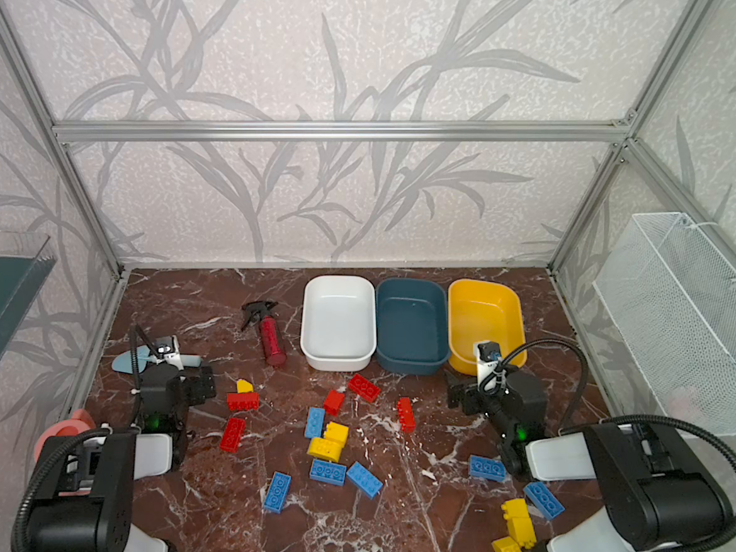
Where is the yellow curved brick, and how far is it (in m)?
(329, 450), 0.895 m
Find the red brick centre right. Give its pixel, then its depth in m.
(405, 410), 0.937 m
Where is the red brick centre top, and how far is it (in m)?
(357, 384), 0.984 m
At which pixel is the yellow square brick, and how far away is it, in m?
(334, 430), 0.907 m
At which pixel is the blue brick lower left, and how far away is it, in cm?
(276, 499), 83.2 cm
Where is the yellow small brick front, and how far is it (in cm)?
(505, 548), 77.7 cm
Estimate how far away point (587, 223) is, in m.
1.13
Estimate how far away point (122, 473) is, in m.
0.48
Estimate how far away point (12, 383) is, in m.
0.87
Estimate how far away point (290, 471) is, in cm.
88.6
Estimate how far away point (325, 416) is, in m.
0.95
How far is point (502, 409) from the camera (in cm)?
77.5
